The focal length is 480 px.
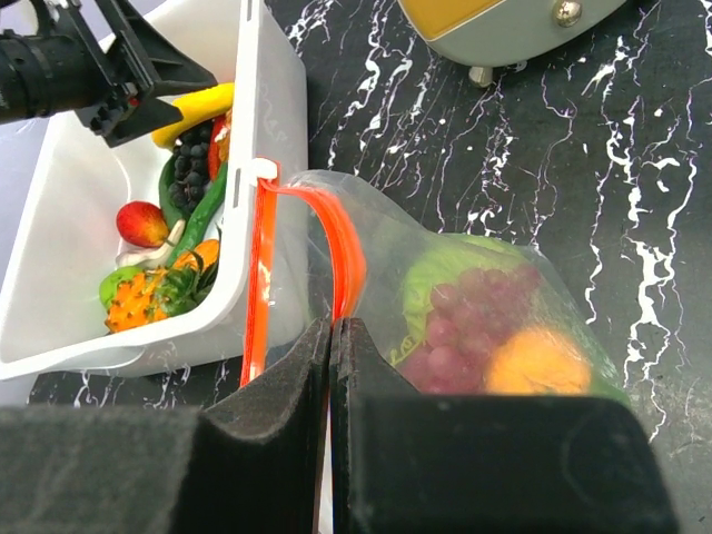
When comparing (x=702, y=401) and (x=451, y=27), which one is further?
(x=451, y=27)

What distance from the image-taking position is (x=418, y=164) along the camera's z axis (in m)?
0.481

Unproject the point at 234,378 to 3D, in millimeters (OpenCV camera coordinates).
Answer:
(-125, 114, 493)

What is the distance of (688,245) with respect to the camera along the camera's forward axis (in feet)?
1.114

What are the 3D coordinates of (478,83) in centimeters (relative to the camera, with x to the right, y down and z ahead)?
(12.0, -17.8, 46.8)

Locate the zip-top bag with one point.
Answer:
[393, 250]

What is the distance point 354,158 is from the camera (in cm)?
52.6

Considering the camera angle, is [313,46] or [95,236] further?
[313,46]

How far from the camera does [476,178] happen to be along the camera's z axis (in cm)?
44.3

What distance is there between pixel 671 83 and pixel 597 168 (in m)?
0.090

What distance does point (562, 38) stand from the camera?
1.384 ft

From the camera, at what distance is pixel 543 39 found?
1.375ft

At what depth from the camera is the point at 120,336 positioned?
1.205 ft

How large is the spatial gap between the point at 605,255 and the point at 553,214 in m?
0.054

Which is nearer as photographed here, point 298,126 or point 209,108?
point 298,126

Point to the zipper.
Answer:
(261, 267)

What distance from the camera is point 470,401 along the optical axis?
0.110 feet

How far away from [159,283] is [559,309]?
1.161 feet

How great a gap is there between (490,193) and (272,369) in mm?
368
